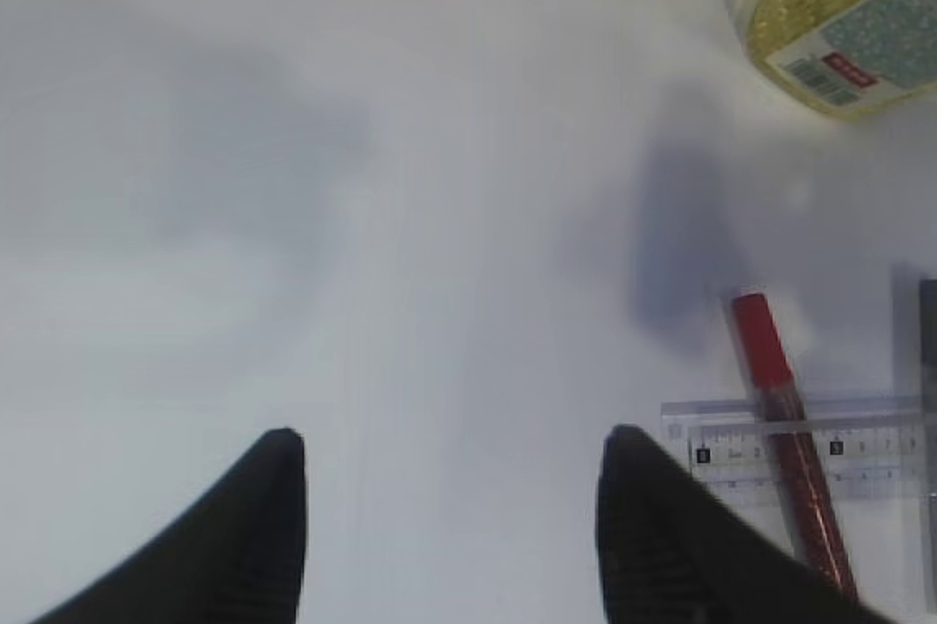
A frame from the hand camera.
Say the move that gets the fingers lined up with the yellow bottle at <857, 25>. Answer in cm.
right 12.5 / up 5.3
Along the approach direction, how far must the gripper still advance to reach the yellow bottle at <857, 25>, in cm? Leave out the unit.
16.0
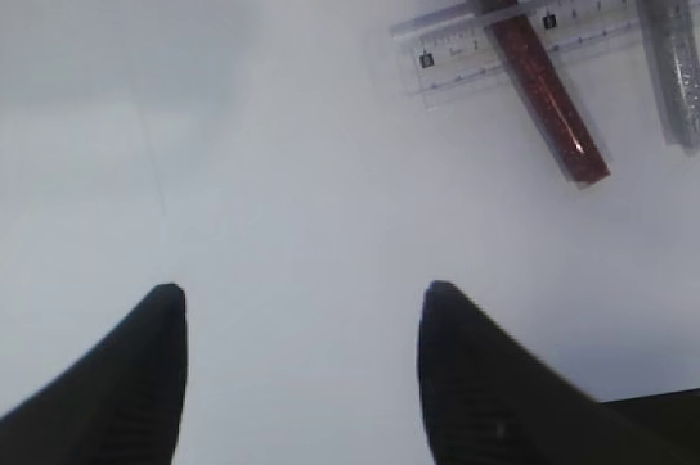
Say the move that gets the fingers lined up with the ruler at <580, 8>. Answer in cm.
right 11.1 / up 3.8
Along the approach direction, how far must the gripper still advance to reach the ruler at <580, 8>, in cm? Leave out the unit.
15.7
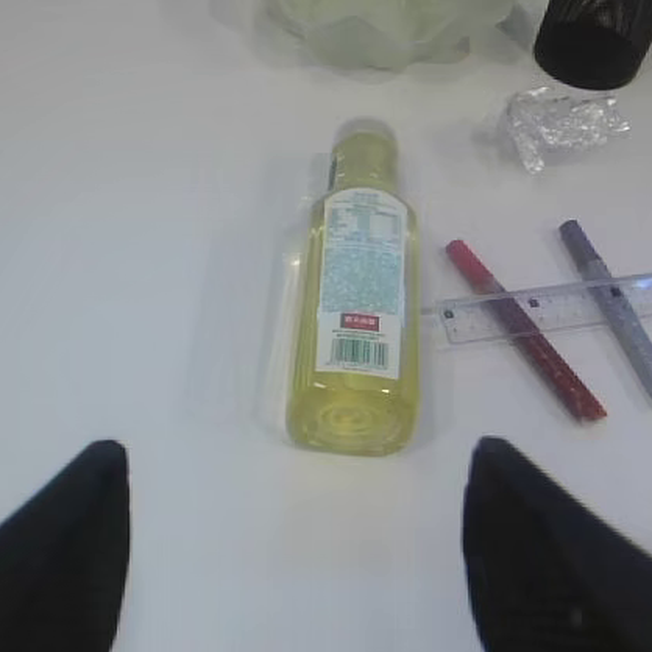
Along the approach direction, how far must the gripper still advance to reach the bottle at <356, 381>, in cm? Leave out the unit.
20.3
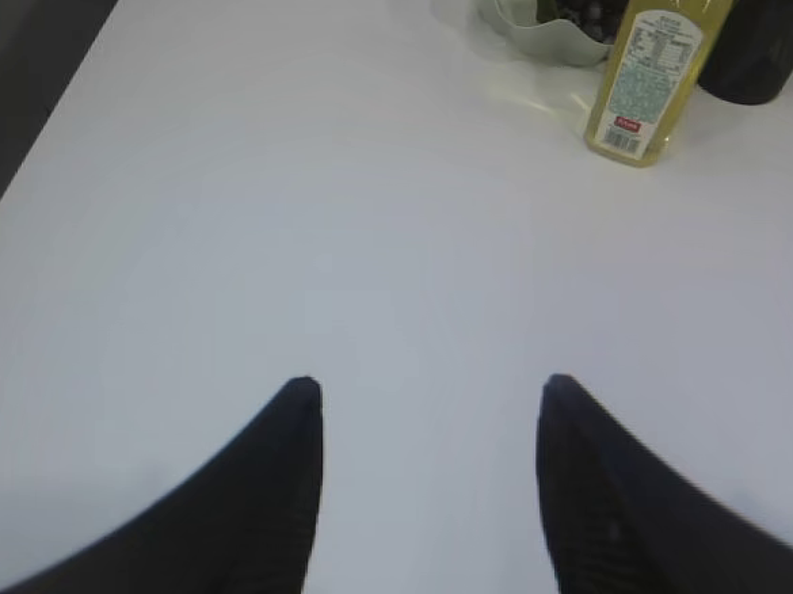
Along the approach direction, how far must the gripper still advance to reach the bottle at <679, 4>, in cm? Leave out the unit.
34.1
